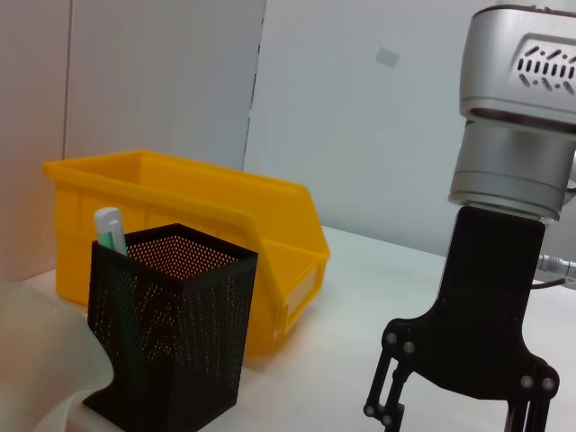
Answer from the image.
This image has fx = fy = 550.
Question: Do you see a pen holder anywhere?
Answer: Yes.

Question: depth from camera for the spot at pixel 72,369
[mm] Just the number.
Answer: 313

Question: How far away from the viewer does the spot at pixel 220,33 sit in mm? Just the number.
Answer: 728

